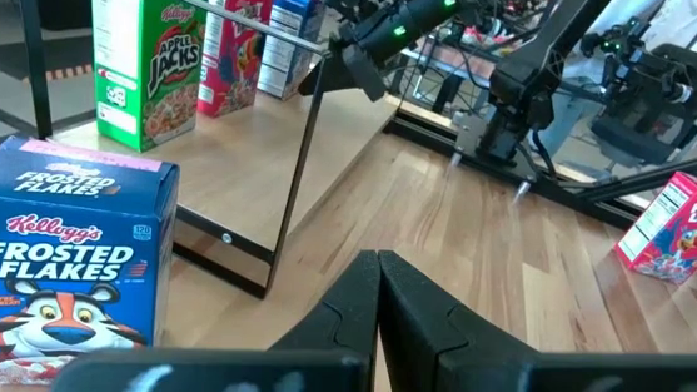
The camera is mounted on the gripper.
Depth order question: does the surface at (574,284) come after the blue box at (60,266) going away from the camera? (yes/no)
Yes
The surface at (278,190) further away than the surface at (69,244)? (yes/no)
Yes
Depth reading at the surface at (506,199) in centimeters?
56.0 centimetres
